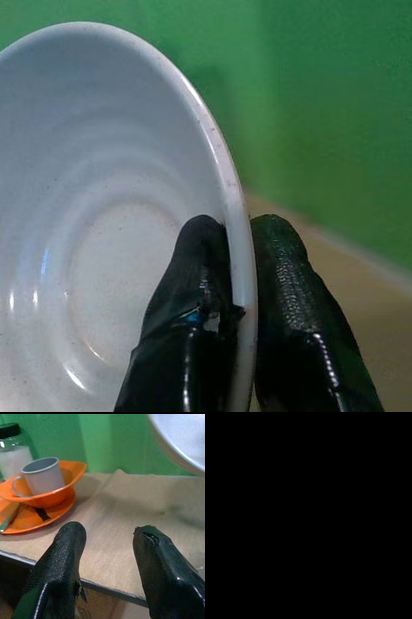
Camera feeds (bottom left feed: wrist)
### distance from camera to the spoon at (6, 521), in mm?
340 millimetres

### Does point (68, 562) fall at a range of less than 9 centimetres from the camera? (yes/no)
yes

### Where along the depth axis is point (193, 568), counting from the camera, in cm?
6.6 centimetres

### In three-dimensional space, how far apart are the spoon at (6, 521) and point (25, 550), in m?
0.100 metres

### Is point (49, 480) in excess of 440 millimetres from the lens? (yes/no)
no

